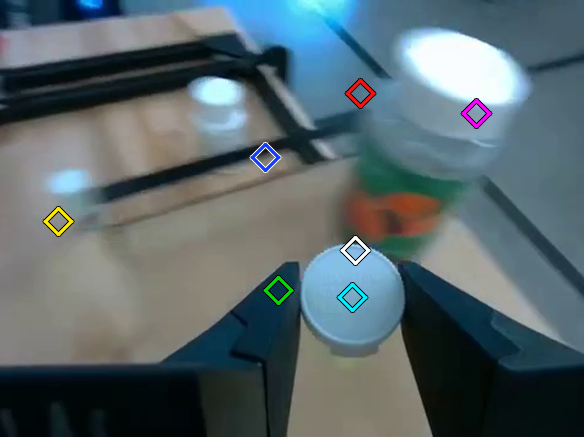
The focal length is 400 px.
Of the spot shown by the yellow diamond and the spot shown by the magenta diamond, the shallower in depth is the spot shown by the magenta diamond.
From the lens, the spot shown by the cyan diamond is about 9.6 cm away.
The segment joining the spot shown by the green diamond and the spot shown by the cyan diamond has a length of 2.1 cm.
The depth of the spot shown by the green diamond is 8.6 cm.
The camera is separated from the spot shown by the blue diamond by 45.5 cm.
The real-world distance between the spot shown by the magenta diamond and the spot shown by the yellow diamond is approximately 37.9 cm.
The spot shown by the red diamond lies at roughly 184.9 cm from the camera.
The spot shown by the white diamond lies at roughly 10.1 cm from the camera.
